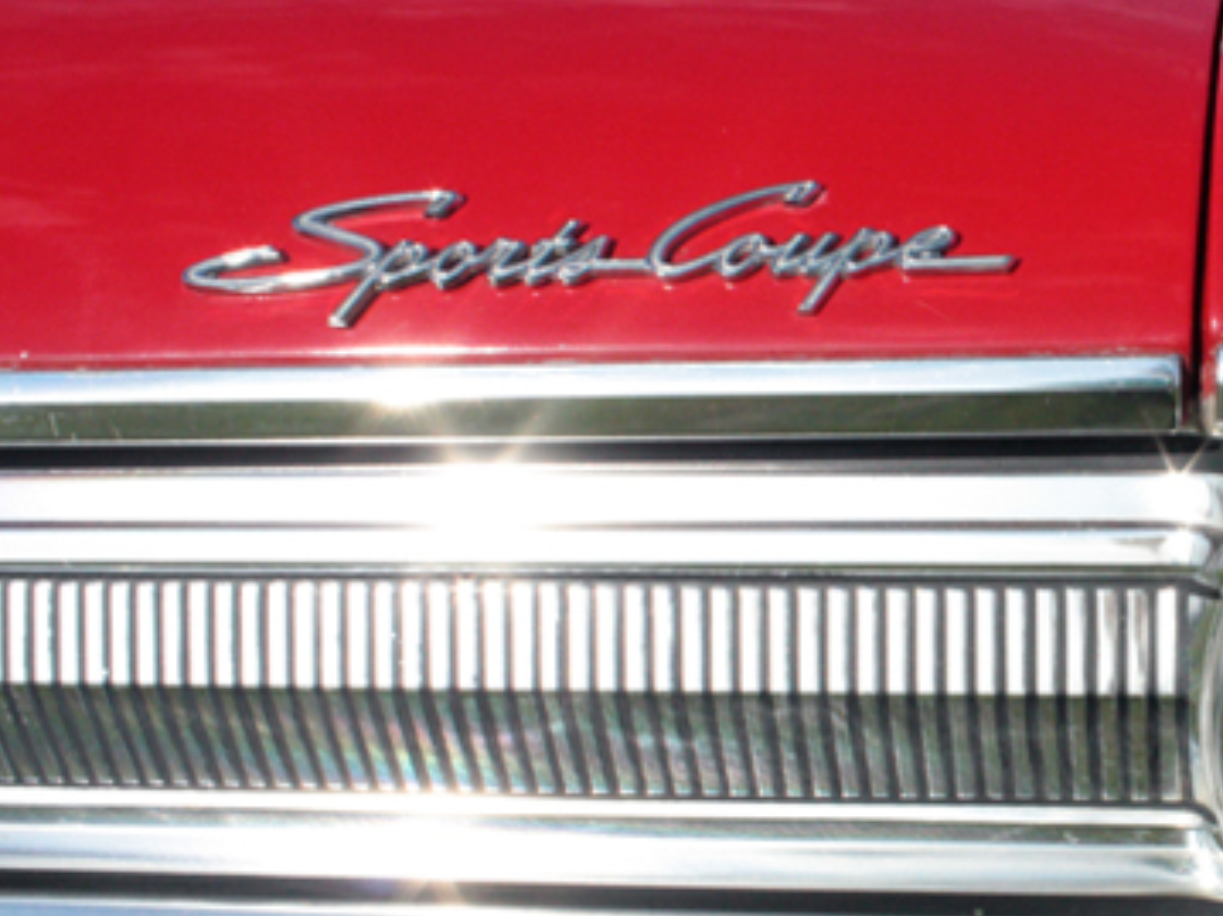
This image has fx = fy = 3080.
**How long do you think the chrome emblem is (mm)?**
209 millimetres

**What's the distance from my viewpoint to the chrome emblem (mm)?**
783 millimetres

